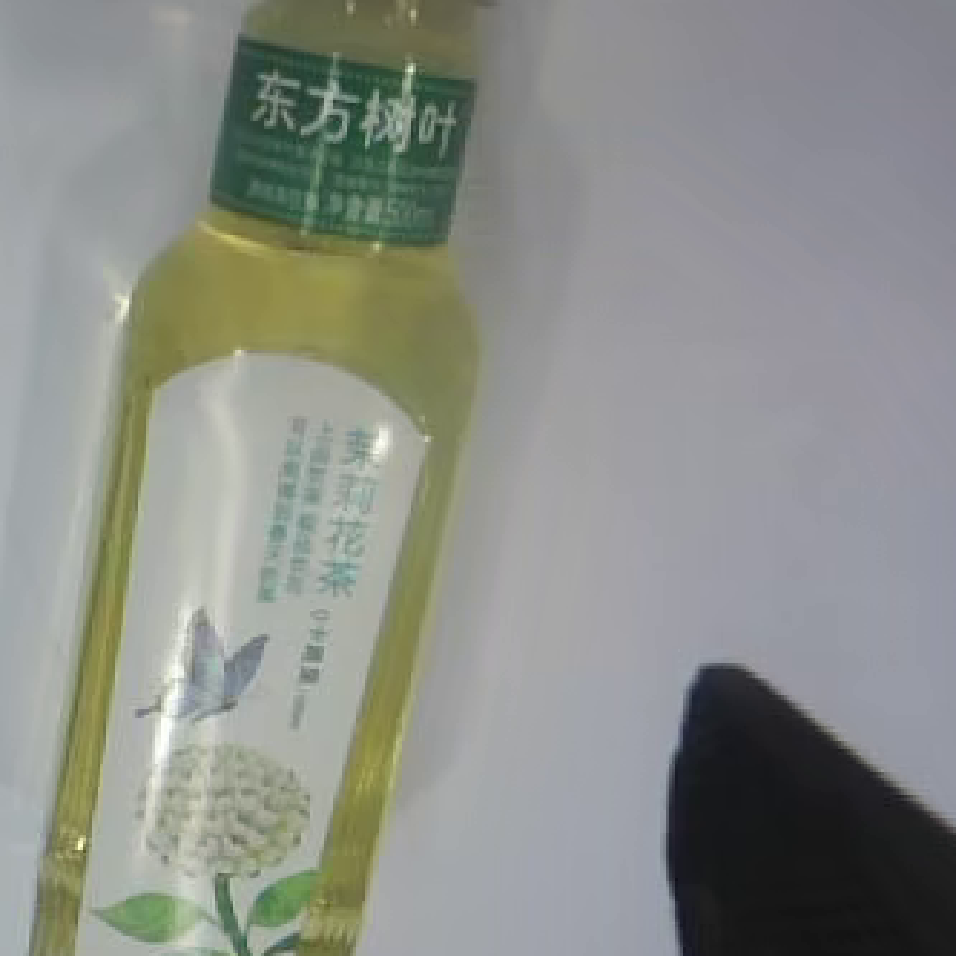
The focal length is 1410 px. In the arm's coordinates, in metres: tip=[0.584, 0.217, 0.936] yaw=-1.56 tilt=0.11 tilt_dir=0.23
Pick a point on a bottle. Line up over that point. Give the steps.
Bottle: at (302, 340)
Spot straight below the gripper: (321, 434)
Gap right in the picture ≈ -0.003 m
Gap up in the picture ≈ 0.014 m
Picture right, in the arm's axes = (cos(yaw), sin(yaw)) = (cos(-1.56), sin(-1.56)) = (0.011, -1.000)
Picture up, in the arm's axes = (-sin(yaw), cos(yaw)) = (1.000, 0.011)
Move = gap right × picture right + gap up × picture up = -0.003 × (0.011, -1.000) + 0.014 × (1.000, 0.011) = (0.014, 0.003) m
Goal = tip + move = (0.584, 0.217) + (0.014, 0.003) = (0.598, 0.220) m
Distance to move = √(0.014² + 0.003²) = 0.014 m
Already lined up (within 0.02 m)? 0.014 < 0.02, so yes
